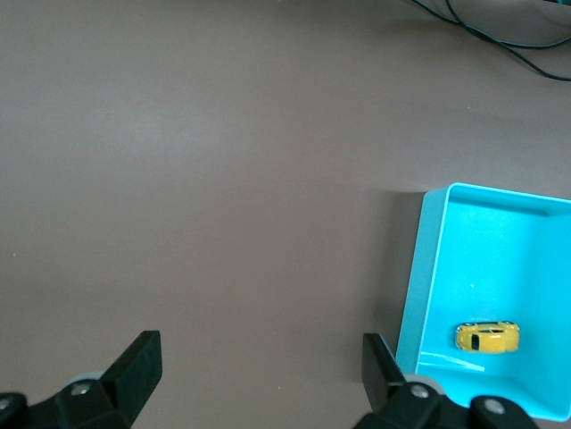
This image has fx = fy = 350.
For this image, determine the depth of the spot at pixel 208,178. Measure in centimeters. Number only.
57.2

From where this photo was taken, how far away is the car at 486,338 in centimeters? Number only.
56.6

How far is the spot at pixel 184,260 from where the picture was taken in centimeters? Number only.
57.7

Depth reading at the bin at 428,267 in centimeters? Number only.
51.5

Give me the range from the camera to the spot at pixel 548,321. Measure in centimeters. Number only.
55.8

